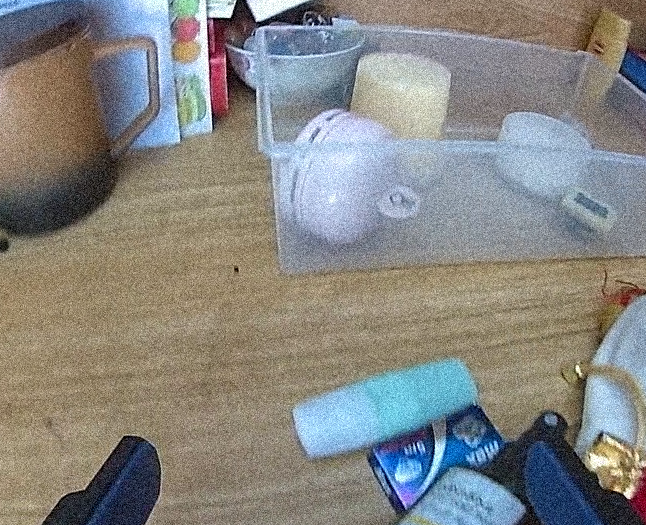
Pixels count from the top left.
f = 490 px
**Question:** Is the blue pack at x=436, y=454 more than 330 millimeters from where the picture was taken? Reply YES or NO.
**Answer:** NO

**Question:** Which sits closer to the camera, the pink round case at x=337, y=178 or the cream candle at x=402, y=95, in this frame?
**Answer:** the pink round case

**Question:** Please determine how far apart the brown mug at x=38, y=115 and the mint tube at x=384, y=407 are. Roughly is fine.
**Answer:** 209 millimeters

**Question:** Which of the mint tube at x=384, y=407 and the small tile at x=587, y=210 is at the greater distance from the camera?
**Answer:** the small tile

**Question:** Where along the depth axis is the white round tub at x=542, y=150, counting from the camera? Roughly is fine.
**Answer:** 192 millimeters

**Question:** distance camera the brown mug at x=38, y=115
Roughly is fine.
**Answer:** 202 millimeters

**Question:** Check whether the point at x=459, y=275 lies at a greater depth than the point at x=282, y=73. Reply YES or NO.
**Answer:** NO

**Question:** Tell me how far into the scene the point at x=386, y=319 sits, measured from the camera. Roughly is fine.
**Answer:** 217 millimeters

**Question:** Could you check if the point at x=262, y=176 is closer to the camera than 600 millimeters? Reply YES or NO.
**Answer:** YES

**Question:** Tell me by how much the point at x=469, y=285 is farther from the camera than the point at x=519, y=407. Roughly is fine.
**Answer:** 50 millimeters

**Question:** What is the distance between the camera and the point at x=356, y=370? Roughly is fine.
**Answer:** 196 millimeters

